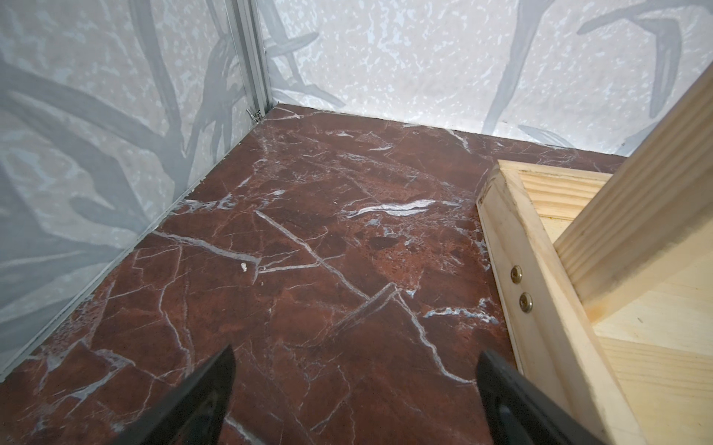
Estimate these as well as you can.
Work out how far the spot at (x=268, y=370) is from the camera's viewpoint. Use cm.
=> The spot at (x=268, y=370) sits about 15.8 centimetres away.
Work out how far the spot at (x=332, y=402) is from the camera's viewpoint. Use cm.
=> The spot at (x=332, y=402) sits about 14.9 centimetres away.
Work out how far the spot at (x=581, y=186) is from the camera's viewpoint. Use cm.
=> The spot at (x=581, y=186) sits about 22.8 centimetres away.
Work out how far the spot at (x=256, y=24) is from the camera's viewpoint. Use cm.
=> The spot at (x=256, y=24) sits about 36.8 centimetres away.
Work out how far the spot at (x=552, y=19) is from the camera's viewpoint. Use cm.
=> The spot at (x=552, y=19) sits about 31.3 centimetres away.
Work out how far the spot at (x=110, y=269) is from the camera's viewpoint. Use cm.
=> The spot at (x=110, y=269) sits about 19.9 centimetres away.
